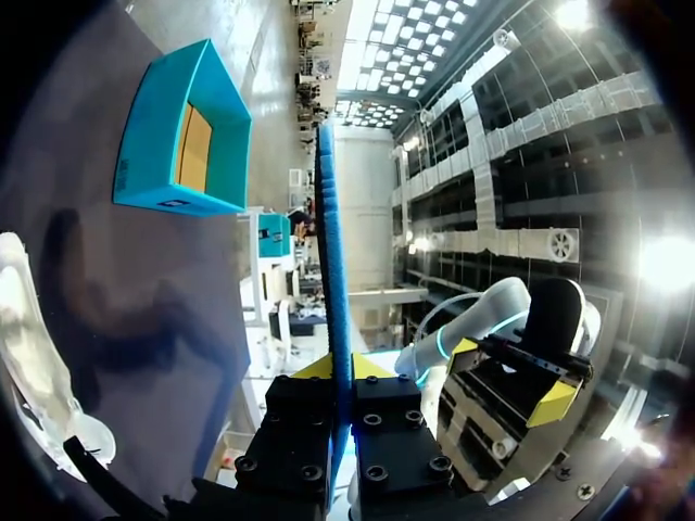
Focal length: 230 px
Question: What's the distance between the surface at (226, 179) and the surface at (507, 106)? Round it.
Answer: About 20 feet

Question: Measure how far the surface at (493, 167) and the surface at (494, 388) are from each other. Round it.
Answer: About 17 feet

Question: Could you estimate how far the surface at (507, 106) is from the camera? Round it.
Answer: About 11 feet

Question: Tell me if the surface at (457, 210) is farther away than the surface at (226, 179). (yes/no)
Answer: Yes

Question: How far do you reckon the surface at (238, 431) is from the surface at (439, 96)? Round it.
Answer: About 33 feet

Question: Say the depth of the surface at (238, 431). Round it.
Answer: About 7 feet

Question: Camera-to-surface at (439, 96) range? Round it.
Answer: About 19 feet

